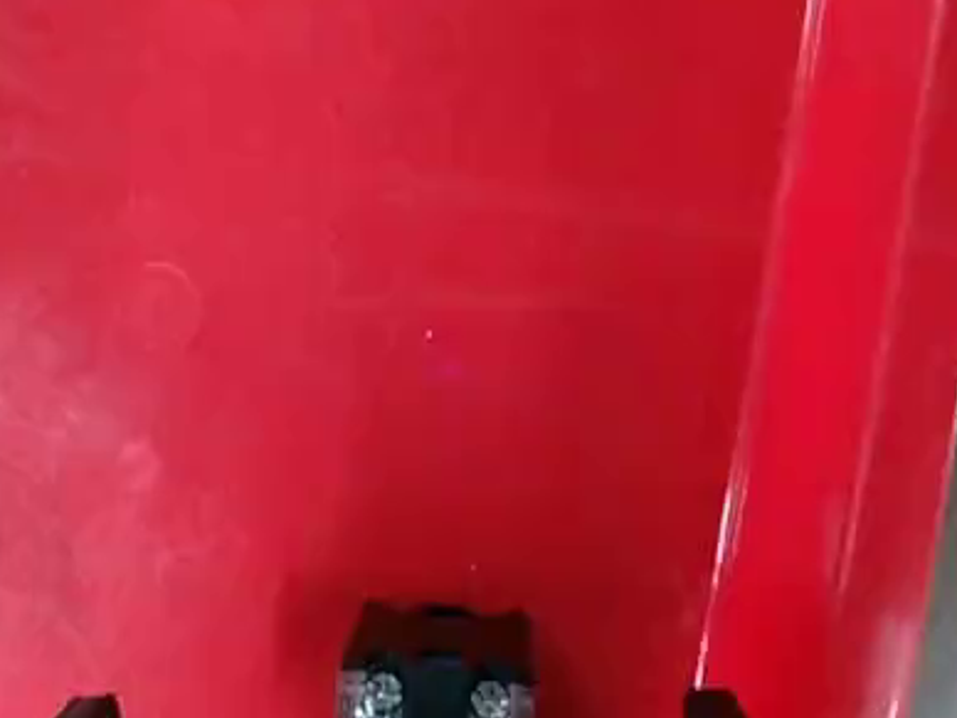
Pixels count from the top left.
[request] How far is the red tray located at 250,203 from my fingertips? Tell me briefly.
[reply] The straight-line distance between the gripper tips and the red tray located at 250,203 is 9.1cm.
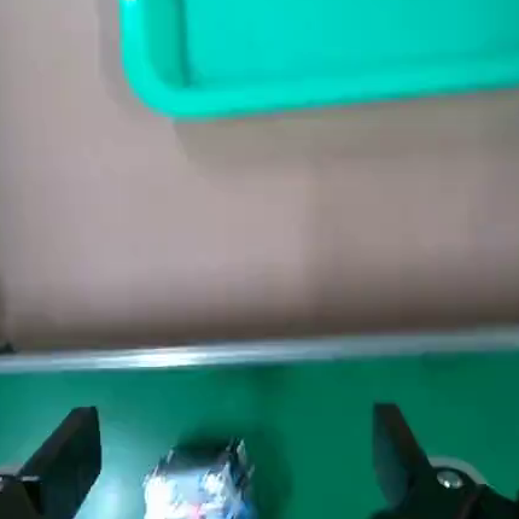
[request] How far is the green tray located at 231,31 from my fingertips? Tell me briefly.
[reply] The straight-line distance between the gripper tips and the green tray located at 231,31 is 21.4cm.
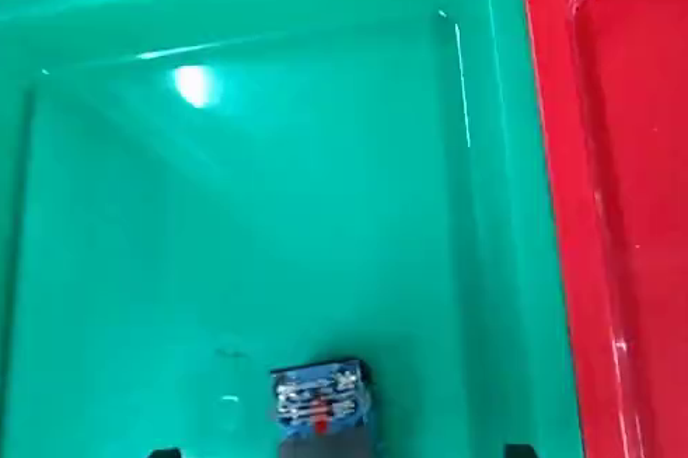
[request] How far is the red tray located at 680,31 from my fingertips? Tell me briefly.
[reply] The straight-line distance between the gripper tips and the red tray located at 680,31 is 21.5cm.
